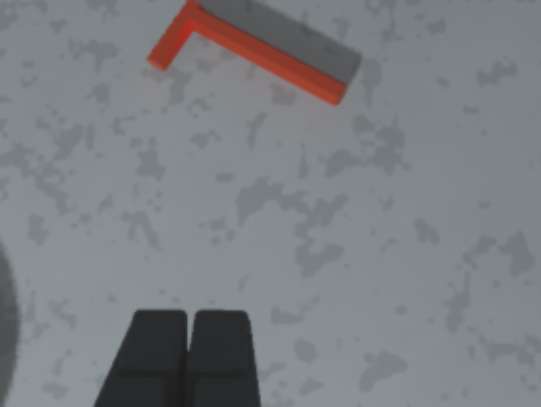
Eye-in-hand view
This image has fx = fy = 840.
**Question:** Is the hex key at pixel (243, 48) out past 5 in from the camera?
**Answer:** Yes

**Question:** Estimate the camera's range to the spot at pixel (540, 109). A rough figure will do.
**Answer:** Close to 26 cm.

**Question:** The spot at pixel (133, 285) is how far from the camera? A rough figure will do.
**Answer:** Somewhere near 26 cm.

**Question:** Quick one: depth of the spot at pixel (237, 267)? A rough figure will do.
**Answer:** Estimated at 26 cm.

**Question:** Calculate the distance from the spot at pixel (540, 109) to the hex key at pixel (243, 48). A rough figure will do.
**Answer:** roughly 9 cm

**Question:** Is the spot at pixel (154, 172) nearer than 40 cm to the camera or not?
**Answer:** Yes

